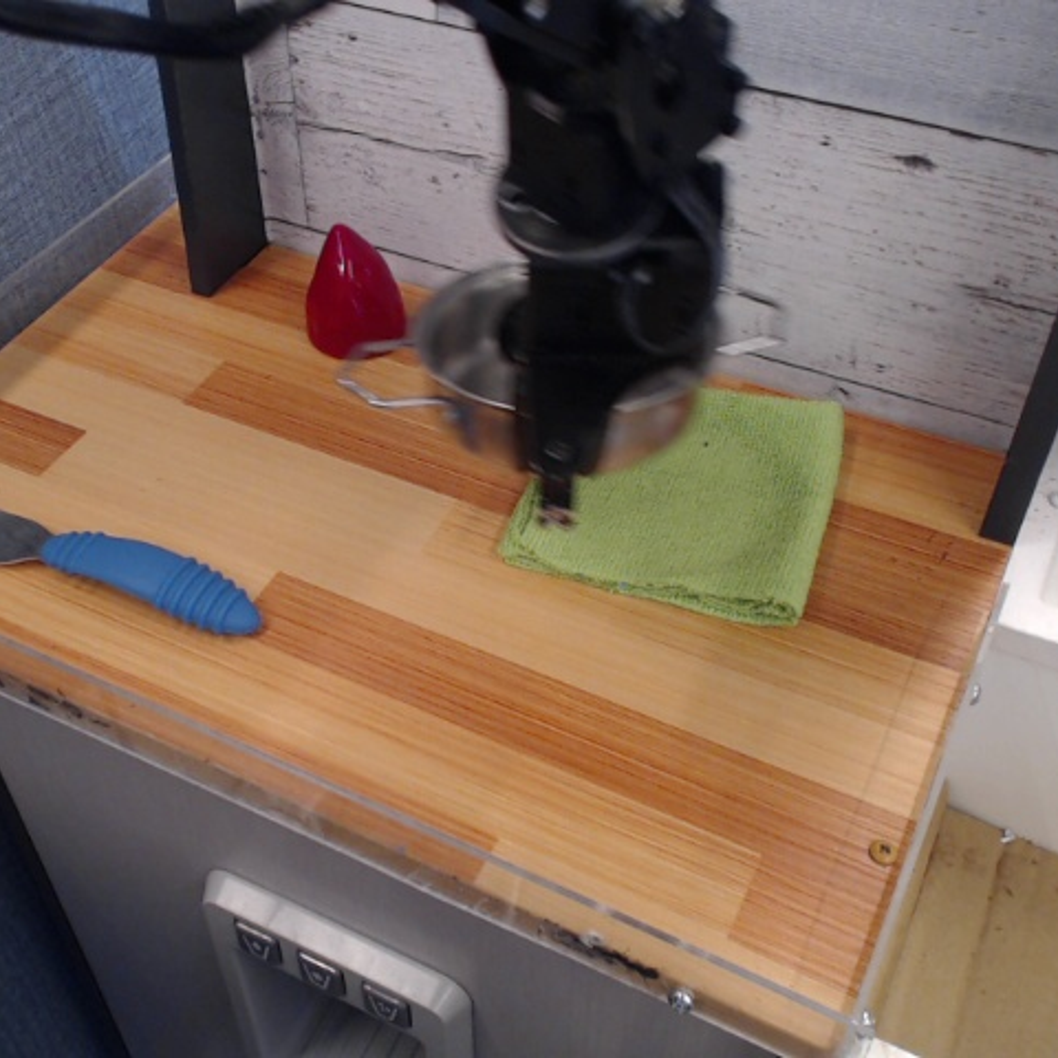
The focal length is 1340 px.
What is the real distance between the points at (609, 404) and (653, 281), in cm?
3.4
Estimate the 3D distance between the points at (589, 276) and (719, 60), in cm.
5.7
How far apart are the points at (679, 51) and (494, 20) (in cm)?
5.3
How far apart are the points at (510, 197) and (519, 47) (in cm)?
3.4
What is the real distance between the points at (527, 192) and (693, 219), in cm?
3.9
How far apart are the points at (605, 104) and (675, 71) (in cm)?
1.6
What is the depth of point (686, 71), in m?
0.28
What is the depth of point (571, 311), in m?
0.34
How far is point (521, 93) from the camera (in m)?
0.29
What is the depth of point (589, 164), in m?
0.29
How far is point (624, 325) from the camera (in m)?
0.34
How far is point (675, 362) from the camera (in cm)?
34.8
